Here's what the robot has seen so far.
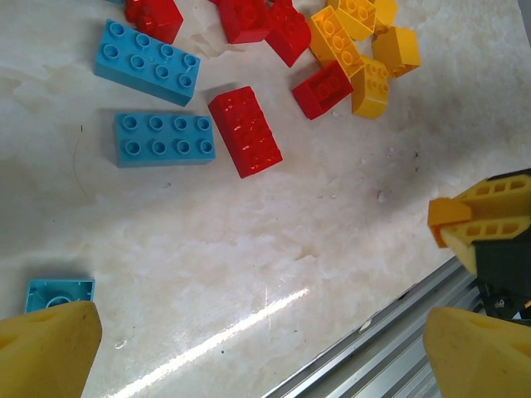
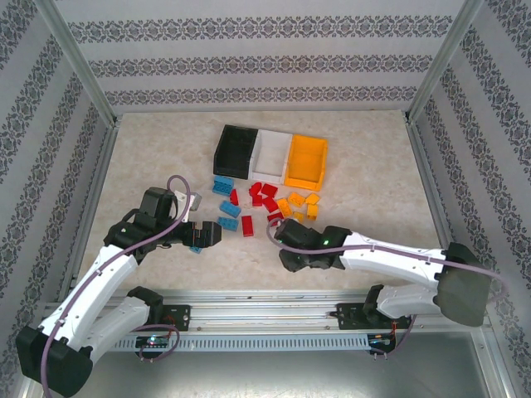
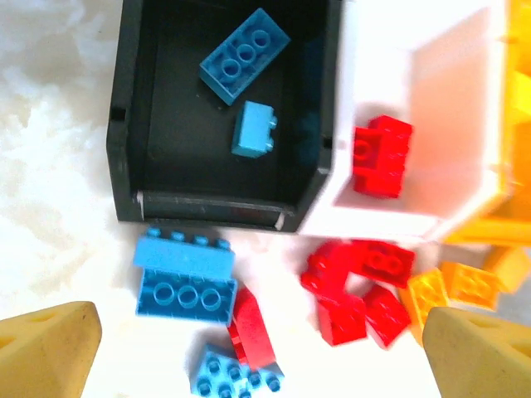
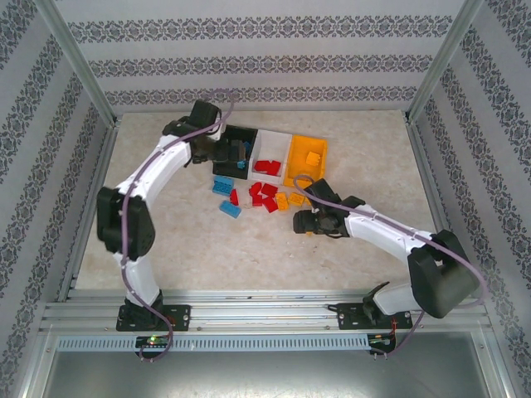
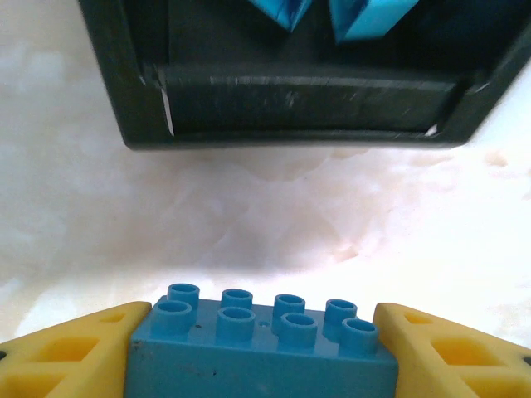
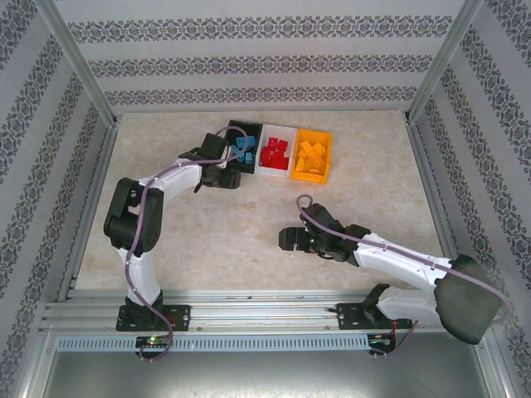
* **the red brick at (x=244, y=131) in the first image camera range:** 9.7 inches
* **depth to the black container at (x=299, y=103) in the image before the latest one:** 4.0 inches
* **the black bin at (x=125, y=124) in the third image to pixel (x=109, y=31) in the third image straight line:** 4.7 inches
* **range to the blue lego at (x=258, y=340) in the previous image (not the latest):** 2.9 inches
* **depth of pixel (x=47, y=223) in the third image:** 8.7 inches
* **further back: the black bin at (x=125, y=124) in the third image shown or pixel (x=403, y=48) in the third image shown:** pixel (x=403, y=48) in the third image shown
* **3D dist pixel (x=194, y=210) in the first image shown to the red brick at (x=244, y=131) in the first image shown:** 2.8 inches
